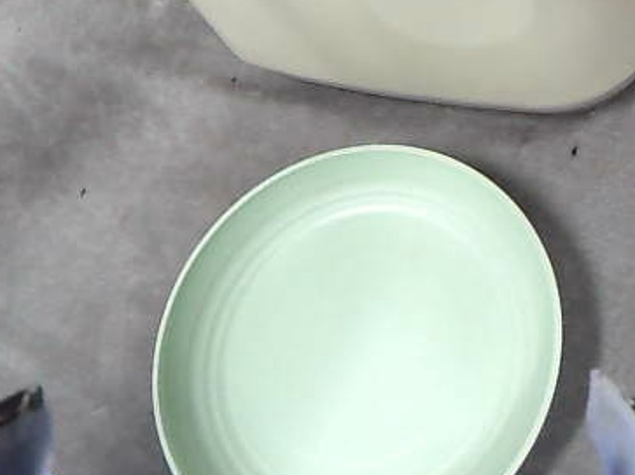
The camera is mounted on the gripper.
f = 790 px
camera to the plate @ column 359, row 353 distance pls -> 377 mm
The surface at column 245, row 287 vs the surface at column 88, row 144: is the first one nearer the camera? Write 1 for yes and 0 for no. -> 1
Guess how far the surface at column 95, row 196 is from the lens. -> 503 mm
